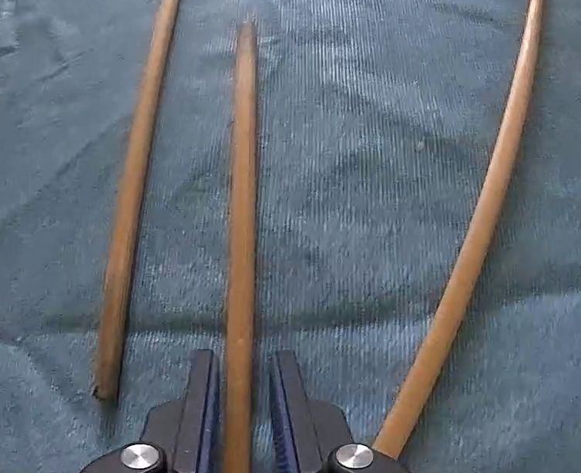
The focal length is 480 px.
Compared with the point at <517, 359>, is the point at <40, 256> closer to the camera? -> No.
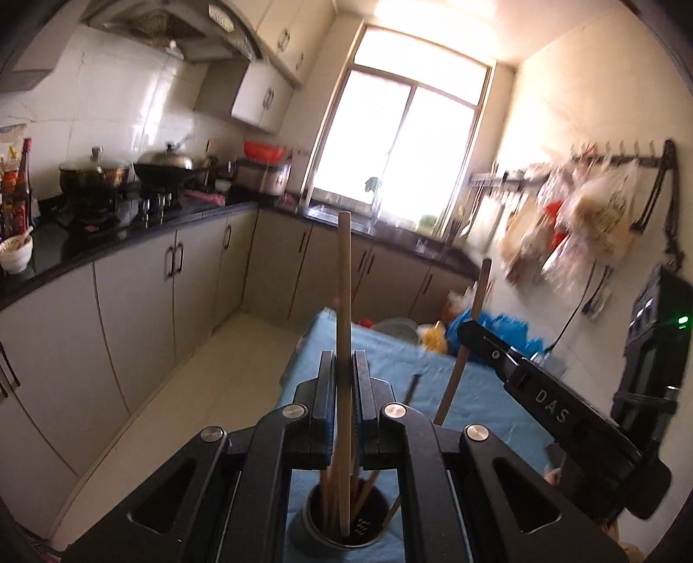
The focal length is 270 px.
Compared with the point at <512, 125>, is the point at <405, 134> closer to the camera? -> No.
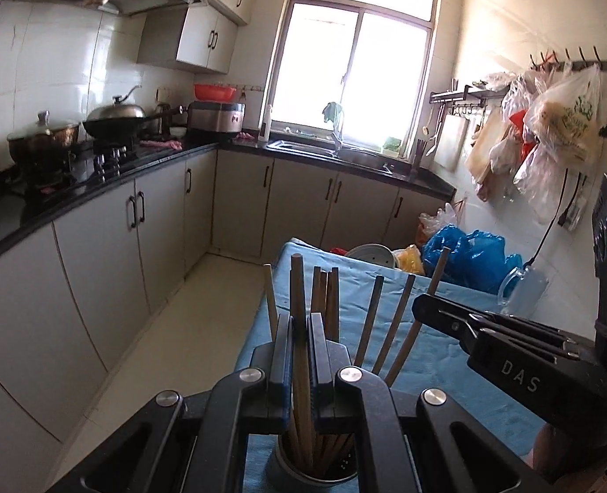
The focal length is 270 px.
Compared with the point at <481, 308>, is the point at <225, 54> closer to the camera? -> No.
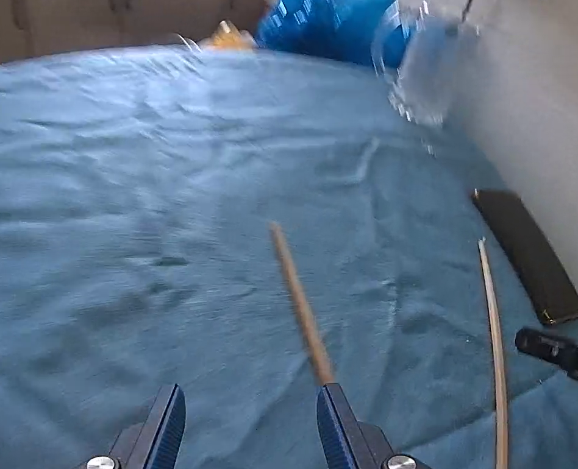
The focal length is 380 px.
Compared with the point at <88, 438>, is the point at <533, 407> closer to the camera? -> No.
